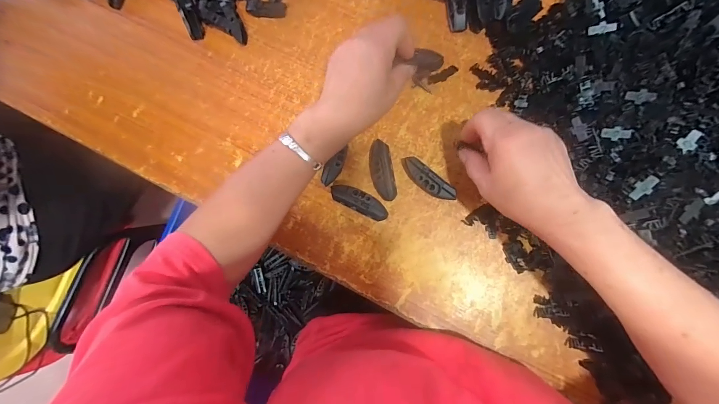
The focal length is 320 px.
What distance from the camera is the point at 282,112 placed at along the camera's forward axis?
1.333 feet

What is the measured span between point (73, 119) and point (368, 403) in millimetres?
513

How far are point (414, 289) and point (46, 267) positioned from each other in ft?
2.168

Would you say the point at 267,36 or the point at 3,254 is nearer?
the point at 267,36

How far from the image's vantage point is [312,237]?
38.1 cm

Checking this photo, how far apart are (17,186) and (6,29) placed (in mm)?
239

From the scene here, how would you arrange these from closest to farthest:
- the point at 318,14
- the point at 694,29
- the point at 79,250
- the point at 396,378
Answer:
the point at 396,378 < the point at 694,29 < the point at 318,14 < the point at 79,250

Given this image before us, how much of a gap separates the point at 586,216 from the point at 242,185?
29.6 centimetres

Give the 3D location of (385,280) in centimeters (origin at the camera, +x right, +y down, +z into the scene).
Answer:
(3.0, 9.0, 36.7)

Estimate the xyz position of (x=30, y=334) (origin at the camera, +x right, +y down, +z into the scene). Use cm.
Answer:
(-60.8, 24.5, 58.8)

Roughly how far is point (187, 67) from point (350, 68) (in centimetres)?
25.8

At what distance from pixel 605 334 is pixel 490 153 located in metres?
0.228

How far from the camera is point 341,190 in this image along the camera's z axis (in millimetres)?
369

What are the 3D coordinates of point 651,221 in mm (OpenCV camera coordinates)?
(282, 19, 307)

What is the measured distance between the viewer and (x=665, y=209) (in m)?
0.303

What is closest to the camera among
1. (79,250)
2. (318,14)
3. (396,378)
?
(396,378)

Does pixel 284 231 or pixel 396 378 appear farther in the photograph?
pixel 284 231

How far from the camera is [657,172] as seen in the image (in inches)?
11.93

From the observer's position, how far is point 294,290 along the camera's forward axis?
781 millimetres

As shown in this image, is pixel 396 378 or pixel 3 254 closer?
pixel 396 378

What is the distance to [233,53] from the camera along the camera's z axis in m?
0.426

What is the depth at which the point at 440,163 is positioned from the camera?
37.7cm

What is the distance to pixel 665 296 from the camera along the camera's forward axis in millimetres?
230
